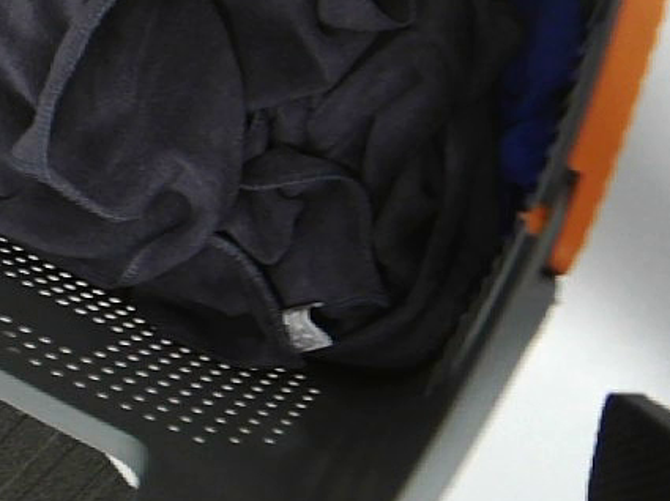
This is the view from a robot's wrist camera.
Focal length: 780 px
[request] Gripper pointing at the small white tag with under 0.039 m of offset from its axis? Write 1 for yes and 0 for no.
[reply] 0
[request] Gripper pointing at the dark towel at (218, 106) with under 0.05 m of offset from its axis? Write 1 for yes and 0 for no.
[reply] 1
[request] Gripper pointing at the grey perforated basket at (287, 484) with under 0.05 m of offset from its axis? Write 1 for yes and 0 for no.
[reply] 0
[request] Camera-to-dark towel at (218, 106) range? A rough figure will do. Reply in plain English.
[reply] The distance from the camera to the dark towel at (218, 106) is 0.32 m.
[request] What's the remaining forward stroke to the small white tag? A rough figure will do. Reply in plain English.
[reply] Along the gripper's pointing direction, the small white tag lies ahead of the fingertips by 0.21 m.
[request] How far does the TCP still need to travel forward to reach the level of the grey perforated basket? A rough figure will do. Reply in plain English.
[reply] Depth-wise, along the approach, the grey perforated basket lies in front of the fingers by 0.12 m.
